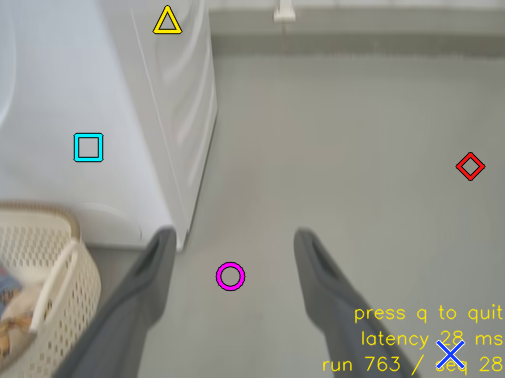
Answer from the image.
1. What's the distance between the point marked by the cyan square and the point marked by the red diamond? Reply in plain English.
Best guess: 65.6 cm.
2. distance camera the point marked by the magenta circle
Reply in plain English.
It's about 44.9 cm away.
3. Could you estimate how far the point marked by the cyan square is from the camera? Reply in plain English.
Approximately 30.2 cm.
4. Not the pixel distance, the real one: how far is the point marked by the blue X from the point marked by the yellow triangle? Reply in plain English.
Somewhere around 52.4 cm.
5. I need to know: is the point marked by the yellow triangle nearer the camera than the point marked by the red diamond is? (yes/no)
yes
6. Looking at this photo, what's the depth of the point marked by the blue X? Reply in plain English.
Around 38.1 cm.
